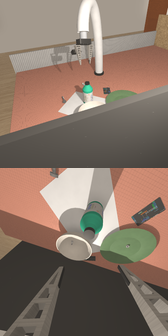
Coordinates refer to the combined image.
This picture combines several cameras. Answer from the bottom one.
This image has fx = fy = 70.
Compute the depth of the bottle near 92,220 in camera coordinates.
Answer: 193 millimeters
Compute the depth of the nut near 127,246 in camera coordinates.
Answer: 386 millimeters
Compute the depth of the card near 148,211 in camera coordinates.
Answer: 264 millimeters
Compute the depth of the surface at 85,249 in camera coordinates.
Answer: 435 millimeters
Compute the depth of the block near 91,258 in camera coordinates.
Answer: 496 millimeters
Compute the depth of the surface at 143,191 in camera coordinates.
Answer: 229 millimeters
